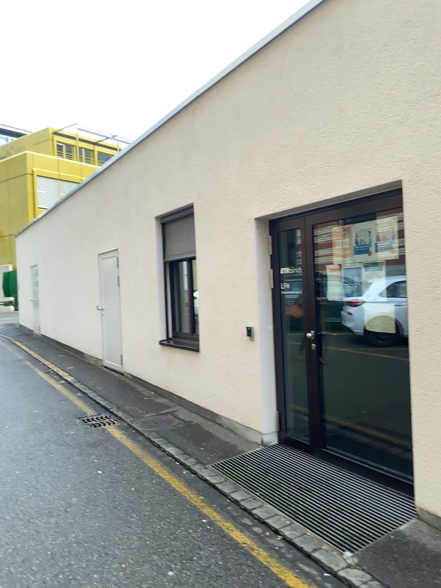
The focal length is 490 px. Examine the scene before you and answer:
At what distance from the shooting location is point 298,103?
13.0 feet

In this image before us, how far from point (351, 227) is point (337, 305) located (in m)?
0.64

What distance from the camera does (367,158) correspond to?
11.0ft

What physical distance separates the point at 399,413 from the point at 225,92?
342 centimetres

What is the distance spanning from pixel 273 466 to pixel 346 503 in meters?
0.83

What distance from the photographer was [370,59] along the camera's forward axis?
10.9 feet

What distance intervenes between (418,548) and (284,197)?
2.70 metres

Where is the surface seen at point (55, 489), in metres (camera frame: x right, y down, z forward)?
(-1.27, 1.56, 3.79)

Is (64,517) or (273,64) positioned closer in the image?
(64,517)

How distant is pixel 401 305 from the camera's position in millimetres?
3217

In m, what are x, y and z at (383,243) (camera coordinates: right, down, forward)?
(1.18, -0.32, 3.52)

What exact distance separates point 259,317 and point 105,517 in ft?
7.19

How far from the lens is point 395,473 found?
139 inches

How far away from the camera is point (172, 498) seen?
364cm

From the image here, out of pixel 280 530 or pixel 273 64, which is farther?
pixel 273 64

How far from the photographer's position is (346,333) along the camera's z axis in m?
3.89

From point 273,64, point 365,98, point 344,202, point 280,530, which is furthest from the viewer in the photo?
point 273,64

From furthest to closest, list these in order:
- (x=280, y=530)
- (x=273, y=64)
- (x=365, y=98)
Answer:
(x=273, y=64)
(x=365, y=98)
(x=280, y=530)

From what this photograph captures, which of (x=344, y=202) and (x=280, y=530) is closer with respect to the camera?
(x=280, y=530)

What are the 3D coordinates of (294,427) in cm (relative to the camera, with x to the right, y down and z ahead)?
(68, 128, 450)

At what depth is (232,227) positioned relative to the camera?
4895mm

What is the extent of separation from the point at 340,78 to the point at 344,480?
2985mm

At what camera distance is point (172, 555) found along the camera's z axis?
2896mm
